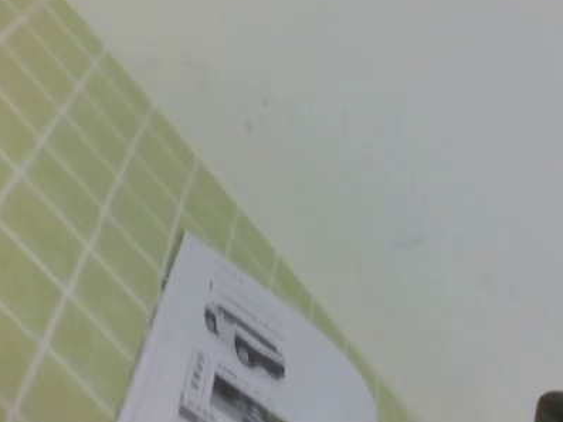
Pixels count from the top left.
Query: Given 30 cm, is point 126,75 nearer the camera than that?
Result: No
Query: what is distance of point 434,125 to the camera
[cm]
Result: 57.1
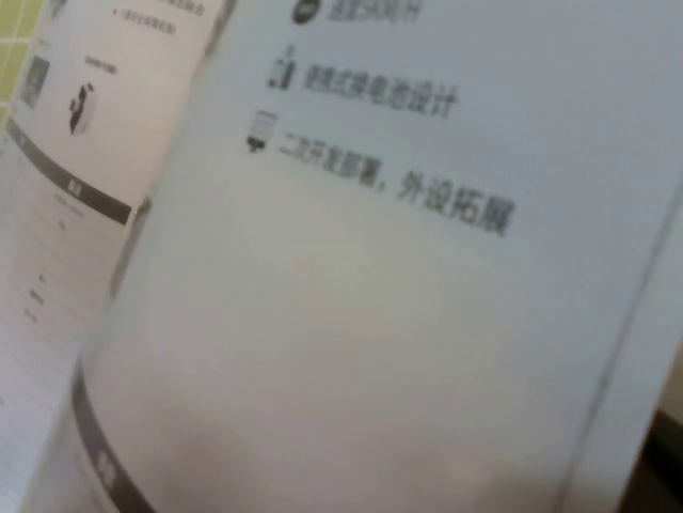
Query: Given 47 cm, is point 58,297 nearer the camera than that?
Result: Yes
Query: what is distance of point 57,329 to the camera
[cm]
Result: 25.1
